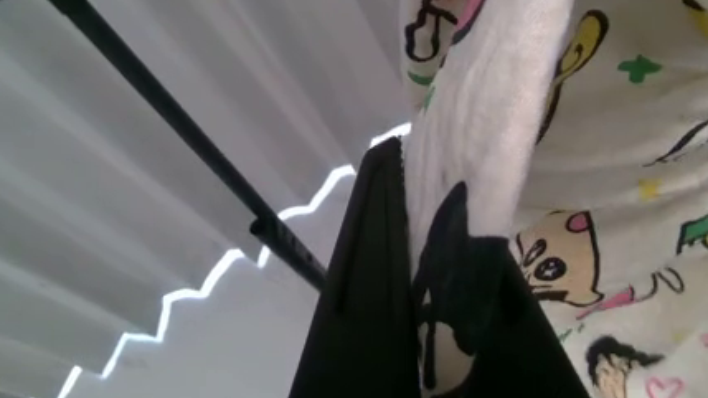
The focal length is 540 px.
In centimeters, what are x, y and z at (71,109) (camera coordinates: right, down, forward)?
(-50.5, -16.0, 95.2)

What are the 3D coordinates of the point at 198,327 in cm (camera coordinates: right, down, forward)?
(-39.8, 32.9, 139.5)

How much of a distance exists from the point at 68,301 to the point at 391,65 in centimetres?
90.3

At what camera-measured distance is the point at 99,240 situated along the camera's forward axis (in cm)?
115.3

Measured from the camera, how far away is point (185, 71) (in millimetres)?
1014

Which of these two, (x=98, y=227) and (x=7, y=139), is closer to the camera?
(x=7, y=139)

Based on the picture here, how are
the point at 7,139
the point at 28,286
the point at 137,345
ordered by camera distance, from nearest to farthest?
1. the point at 7,139
2. the point at 28,286
3. the point at 137,345

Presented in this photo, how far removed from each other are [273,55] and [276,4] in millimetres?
105

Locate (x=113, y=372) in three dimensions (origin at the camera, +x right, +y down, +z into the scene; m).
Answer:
(-0.618, 0.443, 1.399)

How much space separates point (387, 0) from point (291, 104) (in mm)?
309

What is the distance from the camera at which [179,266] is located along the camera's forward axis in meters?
1.308

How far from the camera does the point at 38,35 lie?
2.793ft

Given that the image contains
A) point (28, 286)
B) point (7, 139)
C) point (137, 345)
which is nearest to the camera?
point (7, 139)

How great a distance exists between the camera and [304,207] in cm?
139.0

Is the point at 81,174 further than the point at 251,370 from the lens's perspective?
No

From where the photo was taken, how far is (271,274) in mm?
1400

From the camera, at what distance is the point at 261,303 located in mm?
1372

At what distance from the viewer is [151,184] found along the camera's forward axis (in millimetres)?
1131

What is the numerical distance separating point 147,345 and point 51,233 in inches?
16.94

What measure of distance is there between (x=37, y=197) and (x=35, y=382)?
21.09 inches

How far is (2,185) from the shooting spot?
38.48 inches

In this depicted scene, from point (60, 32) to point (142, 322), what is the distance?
75.5cm

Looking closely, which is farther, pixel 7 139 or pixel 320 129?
pixel 320 129
